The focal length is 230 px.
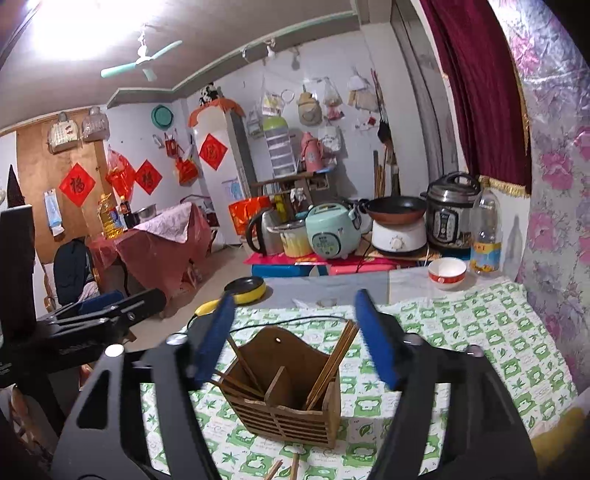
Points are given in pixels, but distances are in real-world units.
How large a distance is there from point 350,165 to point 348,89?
83.7 cm

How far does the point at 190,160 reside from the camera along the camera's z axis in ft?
8.89

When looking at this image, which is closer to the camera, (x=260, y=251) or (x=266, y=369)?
(x=266, y=369)

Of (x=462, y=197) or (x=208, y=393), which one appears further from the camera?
(x=462, y=197)

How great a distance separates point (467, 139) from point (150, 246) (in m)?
1.98

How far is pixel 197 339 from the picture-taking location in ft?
0.27

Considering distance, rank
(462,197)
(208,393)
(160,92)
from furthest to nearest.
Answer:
(160,92) → (462,197) → (208,393)

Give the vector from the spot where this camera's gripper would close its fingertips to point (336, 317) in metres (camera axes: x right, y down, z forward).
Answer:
(0.102, 0.170, 0.419)

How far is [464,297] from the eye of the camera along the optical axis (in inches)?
17.92

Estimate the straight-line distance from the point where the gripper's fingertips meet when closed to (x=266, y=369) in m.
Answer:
0.21

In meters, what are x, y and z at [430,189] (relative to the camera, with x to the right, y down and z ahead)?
(0.535, -0.184, 0.774)

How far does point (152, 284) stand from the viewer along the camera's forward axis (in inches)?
55.94

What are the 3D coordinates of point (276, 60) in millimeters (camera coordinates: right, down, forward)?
(-219, -1993, 2009)

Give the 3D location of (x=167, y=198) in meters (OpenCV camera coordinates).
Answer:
(-1.660, -0.488, 2.586)

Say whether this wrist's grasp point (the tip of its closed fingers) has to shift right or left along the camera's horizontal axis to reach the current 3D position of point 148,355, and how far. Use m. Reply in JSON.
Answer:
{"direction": "left", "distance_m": 0.062}

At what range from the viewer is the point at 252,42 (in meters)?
1.62

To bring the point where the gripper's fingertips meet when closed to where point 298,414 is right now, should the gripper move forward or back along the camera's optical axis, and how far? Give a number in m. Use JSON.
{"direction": "forward", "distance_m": 0.073}

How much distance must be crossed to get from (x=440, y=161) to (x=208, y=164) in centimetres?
248.7

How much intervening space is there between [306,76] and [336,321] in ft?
7.96

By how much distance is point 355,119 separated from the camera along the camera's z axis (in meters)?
2.05

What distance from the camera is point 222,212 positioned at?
266.9 cm

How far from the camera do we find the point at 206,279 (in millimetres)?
2116

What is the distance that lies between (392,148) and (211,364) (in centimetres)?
233.0

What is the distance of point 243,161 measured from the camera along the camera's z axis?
2460mm

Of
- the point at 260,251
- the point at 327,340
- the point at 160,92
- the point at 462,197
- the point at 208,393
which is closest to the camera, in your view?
the point at 208,393

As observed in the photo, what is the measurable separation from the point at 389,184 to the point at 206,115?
7.047ft

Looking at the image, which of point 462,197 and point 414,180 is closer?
point 462,197
